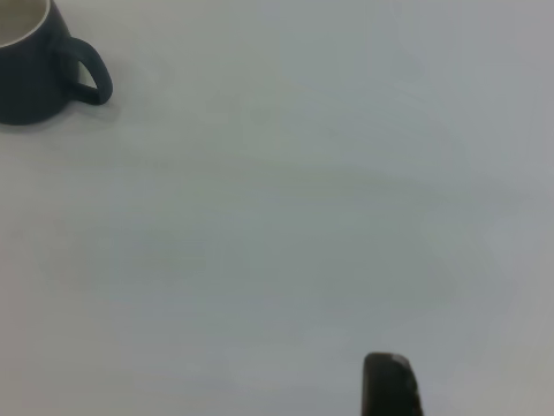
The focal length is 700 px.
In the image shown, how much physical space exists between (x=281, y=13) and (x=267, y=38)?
3.2 centimetres

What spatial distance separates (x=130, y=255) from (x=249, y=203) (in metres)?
0.096

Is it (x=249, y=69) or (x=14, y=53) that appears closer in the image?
(x=14, y=53)

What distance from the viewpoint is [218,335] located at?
1.575 feet

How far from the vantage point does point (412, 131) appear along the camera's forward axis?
56.6 cm

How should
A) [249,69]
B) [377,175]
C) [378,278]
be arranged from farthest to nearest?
1. [249,69]
2. [377,175]
3. [378,278]

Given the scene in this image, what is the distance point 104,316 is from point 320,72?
0.269 m

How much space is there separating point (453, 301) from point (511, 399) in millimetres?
74

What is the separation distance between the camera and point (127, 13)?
0.616 m

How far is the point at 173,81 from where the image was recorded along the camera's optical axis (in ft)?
1.912

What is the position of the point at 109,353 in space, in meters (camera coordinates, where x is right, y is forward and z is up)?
(-0.112, 0.472, -0.098)

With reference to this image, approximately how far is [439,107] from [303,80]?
0.114 m

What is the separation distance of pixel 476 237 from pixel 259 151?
17.7 centimetres

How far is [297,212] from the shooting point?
0.528 metres

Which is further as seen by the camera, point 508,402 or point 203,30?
point 203,30

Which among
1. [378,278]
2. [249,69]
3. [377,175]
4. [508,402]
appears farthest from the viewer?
[249,69]

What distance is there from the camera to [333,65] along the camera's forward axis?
0.596 metres

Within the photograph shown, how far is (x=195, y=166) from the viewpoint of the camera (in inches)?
21.42

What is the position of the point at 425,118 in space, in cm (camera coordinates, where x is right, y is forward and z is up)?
(12.1, 57.3, 7.3)

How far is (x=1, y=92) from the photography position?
0.515m

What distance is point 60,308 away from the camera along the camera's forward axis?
19.12 inches

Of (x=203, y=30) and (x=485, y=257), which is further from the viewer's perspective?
(x=203, y=30)

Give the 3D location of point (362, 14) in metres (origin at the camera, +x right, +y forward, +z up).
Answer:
(0.075, 0.624, 0.172)
